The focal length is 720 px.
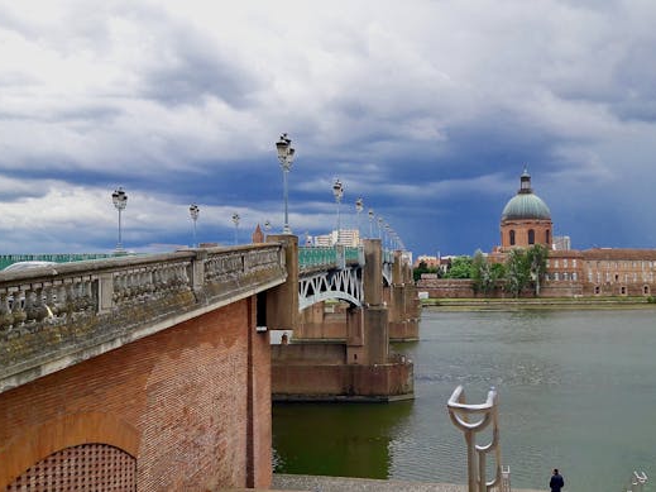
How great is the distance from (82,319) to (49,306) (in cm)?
58

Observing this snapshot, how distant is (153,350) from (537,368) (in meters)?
37.6

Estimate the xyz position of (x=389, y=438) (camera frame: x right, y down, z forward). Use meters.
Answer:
(2.47, 7.66, 28.50)

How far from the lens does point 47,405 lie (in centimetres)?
871

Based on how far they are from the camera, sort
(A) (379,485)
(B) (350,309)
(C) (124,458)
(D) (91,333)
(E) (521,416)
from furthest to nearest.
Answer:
(B) (350,309)
(E) (521,416)
(A) (379,485)
(C) (124,458)
(D) (91,333)

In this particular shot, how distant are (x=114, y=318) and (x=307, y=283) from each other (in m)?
17.3

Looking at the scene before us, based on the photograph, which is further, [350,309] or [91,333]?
[350,309]

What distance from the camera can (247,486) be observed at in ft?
54.7

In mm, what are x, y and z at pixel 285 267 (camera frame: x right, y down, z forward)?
(-1151, 578, 19173)

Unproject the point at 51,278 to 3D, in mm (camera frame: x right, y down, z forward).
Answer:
(-3228, 384, 8347)

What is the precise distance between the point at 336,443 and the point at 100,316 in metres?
20.2

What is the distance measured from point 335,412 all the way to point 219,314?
19731 millimetres

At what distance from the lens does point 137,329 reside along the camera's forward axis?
10.1m

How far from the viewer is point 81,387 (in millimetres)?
9425

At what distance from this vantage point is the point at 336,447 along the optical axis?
27452 mm

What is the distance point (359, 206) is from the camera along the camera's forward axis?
158ft

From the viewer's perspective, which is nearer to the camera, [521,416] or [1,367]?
[1,367]

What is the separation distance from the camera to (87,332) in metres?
8.78

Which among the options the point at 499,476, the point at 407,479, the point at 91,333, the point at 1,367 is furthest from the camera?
the point at 407,479

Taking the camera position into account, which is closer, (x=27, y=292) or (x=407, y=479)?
(x=27, y=292)

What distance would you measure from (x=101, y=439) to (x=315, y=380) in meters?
26.2

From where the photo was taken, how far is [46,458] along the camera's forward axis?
29.0 feet

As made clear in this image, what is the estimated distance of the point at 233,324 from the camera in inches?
620
